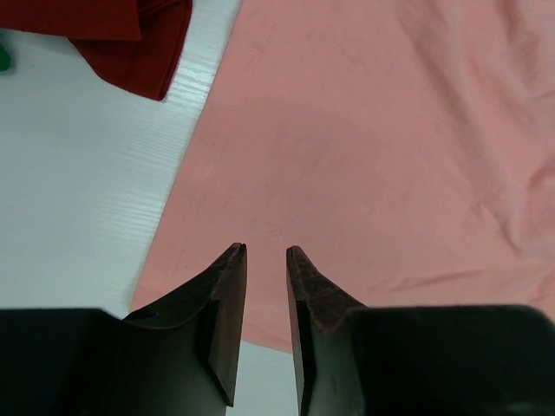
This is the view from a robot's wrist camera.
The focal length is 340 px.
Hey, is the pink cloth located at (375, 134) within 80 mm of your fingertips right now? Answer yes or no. No.
